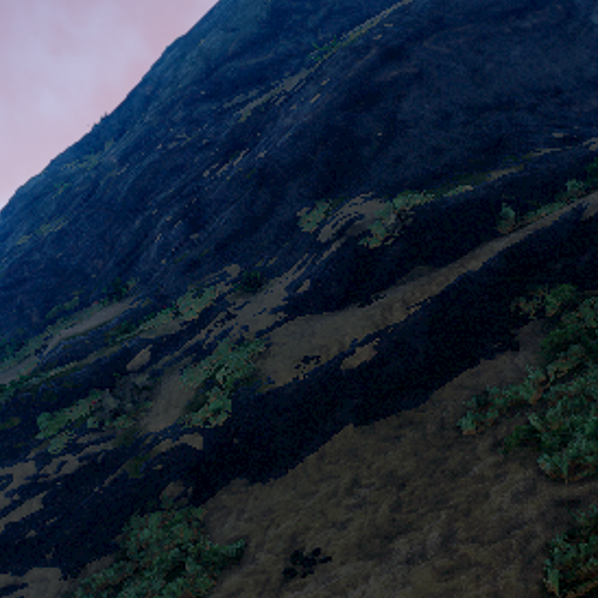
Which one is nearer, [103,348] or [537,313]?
[537,313]

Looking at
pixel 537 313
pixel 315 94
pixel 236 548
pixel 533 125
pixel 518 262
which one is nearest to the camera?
pixel 236 548

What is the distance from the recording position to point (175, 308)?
18795mm

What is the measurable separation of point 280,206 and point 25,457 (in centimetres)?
904

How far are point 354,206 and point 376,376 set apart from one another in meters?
6.85

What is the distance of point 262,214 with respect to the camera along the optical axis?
19.7 m

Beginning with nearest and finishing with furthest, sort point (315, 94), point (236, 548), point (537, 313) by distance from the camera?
1. point (236, 548)
2. point (537, 313)
3. point (315, 94)

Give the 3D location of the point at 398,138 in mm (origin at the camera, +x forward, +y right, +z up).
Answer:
(18968, 2780, 4340)

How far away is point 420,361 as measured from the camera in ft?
36.0

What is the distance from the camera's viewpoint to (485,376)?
32.6 ft

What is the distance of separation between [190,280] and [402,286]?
25.3ft

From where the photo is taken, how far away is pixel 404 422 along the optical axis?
9.96m

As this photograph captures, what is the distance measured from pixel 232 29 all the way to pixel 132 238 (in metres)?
16.5

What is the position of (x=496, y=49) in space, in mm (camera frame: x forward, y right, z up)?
(21138, 6122, 7633)

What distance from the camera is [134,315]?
19839 millimetres

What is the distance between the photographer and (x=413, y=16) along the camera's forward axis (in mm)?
23293

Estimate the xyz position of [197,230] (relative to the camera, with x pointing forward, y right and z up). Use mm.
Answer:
(21600, -2919, 2038)

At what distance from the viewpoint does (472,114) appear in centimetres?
1883

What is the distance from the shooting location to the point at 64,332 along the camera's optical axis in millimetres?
21305

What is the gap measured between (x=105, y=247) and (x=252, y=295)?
41.1ft

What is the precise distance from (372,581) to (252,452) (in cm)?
527

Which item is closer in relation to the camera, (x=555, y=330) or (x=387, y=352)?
(x=555, y=330)

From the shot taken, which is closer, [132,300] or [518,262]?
[518,262]
